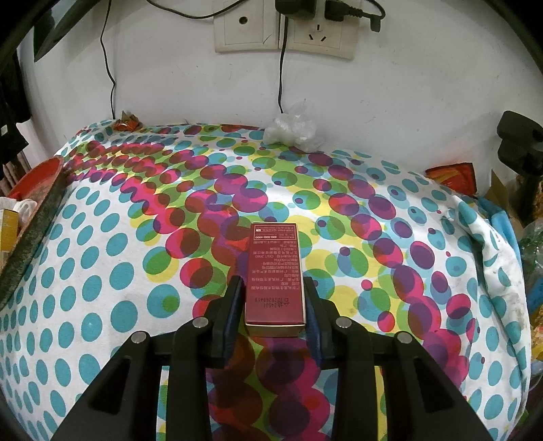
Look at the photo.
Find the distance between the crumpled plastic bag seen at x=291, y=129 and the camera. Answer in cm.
22.7

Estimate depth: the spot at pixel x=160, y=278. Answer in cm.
13.0

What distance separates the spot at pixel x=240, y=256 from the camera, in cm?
14.3

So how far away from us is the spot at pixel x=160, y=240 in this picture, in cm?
15.0

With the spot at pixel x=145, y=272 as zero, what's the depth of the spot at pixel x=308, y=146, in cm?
10.7

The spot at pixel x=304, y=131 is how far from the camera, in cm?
24.4

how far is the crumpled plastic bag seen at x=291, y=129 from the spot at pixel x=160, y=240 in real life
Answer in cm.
18.7

